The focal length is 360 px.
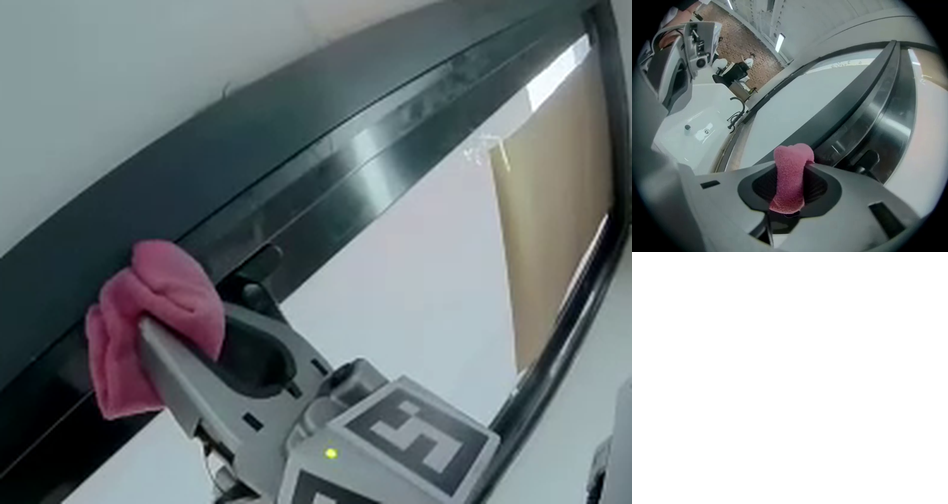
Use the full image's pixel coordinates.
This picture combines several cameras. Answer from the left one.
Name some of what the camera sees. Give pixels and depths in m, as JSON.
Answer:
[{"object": "cloth", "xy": [176, 283], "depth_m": 0.202}]

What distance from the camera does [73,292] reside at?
20.3 centimetres

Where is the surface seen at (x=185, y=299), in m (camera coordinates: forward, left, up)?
(0.199, 0.075, -0.026)

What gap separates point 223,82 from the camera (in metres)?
0.30

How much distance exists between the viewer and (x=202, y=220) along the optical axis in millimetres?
252

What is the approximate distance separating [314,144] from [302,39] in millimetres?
127

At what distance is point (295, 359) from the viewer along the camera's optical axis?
8.53 inches

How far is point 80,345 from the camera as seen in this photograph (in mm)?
199

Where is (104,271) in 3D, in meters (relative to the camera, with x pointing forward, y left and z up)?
(0.215, 0.139, -0.009)

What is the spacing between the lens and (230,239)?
0.26 metres

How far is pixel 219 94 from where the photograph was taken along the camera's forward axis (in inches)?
11.76

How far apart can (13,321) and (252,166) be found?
20.3cm

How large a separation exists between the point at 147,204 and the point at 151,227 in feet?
0.06

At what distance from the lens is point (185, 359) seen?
0.602 feet
